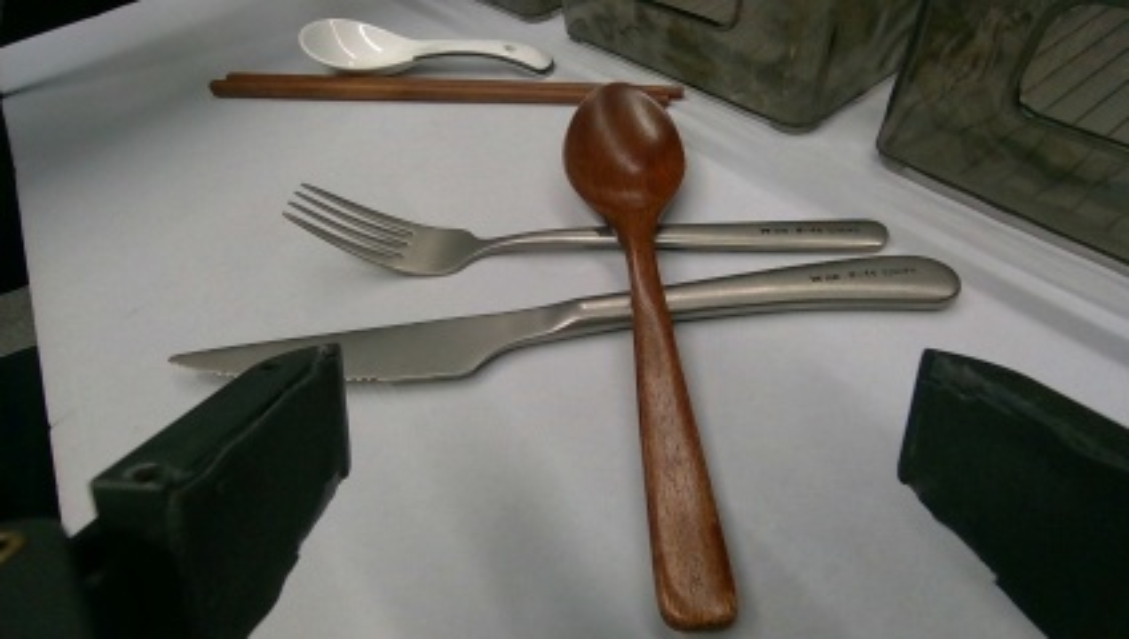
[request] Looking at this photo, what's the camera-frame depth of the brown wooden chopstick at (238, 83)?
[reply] 30.7 cm
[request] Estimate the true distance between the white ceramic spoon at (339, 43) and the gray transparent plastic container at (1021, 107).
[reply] 29.3 cm
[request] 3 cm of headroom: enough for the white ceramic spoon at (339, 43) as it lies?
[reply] yes
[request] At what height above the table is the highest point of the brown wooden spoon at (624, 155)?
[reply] 2.4 cm
